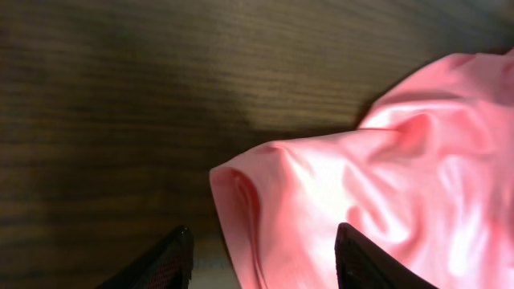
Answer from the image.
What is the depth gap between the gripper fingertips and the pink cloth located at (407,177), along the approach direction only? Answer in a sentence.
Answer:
The approach-axis offset between the TCP and the pink cloth located at (407,177) is 6.1 cm.
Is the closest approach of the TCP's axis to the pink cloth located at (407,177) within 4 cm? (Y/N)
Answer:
N
